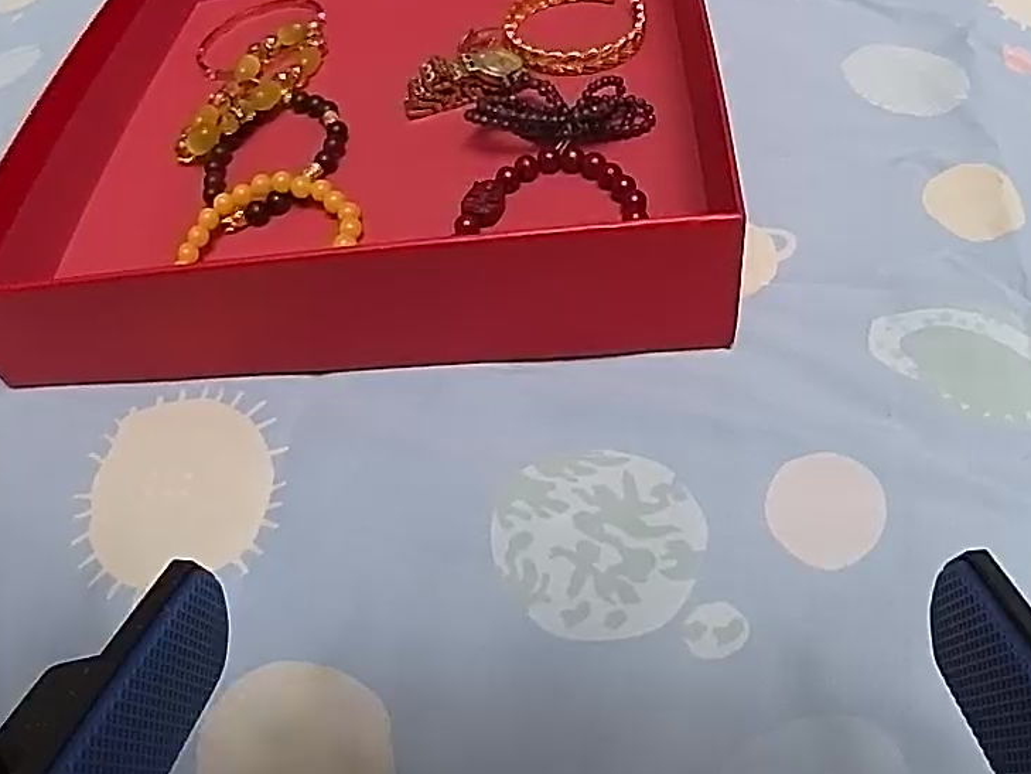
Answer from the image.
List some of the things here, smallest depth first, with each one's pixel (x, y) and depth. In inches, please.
- red bangle: [484, 203], 10.7 in
- yellow bead bracelet: [310, 186], 11.1 in

